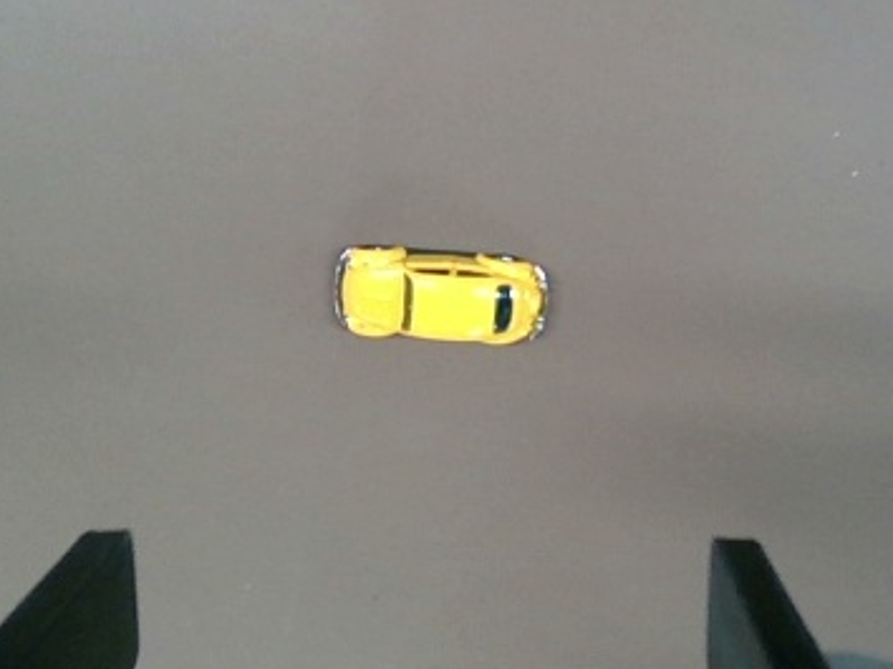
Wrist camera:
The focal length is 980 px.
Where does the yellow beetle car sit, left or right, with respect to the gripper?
left

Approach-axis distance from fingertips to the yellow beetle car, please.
about 33.5 cm

